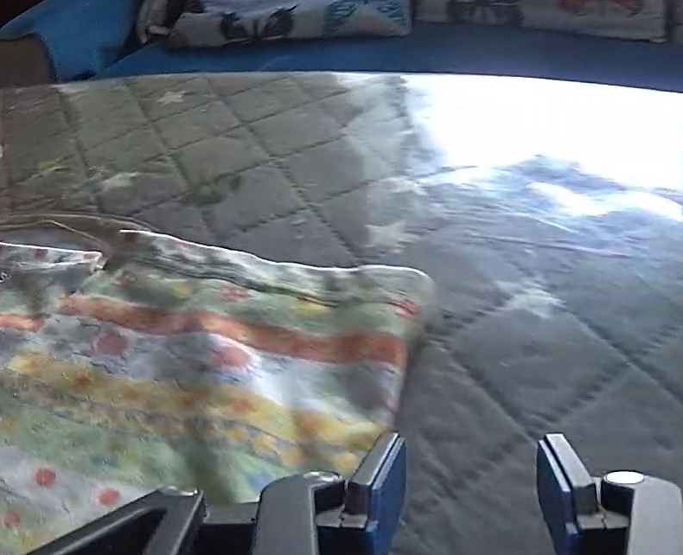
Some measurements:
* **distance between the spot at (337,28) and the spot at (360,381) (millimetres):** 1348
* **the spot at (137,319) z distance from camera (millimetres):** 267
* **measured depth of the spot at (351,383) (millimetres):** 217
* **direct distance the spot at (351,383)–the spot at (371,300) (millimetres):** 38
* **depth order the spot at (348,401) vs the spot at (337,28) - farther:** spot at (337,28)
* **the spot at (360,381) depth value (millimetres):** 217
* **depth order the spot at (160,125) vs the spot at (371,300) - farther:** spot at (160,125)
